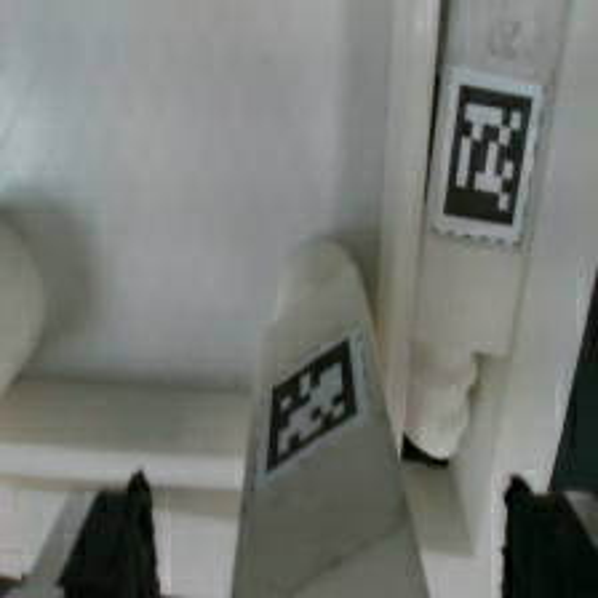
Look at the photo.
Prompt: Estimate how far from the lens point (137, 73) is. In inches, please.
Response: 5.1 inches

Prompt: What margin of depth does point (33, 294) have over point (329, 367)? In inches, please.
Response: 1.6 inches

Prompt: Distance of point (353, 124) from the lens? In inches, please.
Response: 5.3 inches

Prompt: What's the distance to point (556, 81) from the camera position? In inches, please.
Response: 4.4 inches

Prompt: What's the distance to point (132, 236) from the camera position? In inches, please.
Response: 5.5 inches

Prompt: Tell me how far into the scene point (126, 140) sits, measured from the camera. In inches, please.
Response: 5.2 inches

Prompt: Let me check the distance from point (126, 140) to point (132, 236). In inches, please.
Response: 0.7 inches

